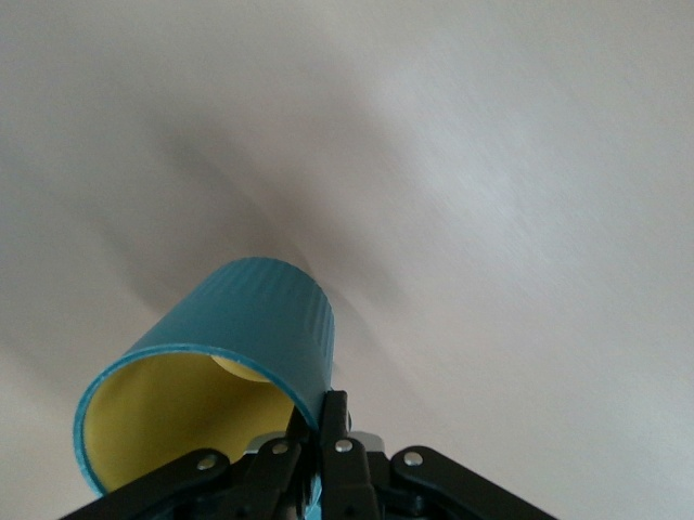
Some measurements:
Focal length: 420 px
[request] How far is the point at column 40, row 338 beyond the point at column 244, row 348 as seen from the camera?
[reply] I'd say 13.9 centimetres.
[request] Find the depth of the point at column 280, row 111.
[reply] The point at column 280, row 111 sits about 21.9 centimetres away.
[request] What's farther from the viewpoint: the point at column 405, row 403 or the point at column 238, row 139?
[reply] My answer is the point at column 405, row 403.
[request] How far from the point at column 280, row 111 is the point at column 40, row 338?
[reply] Close to 21.3 centimetres.
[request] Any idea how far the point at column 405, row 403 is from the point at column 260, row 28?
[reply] Looks like 23.0 centimetres.
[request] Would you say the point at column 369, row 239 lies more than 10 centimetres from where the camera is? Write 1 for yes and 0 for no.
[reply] 1
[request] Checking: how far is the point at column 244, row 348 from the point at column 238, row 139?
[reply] Around 13.6 centimetres.
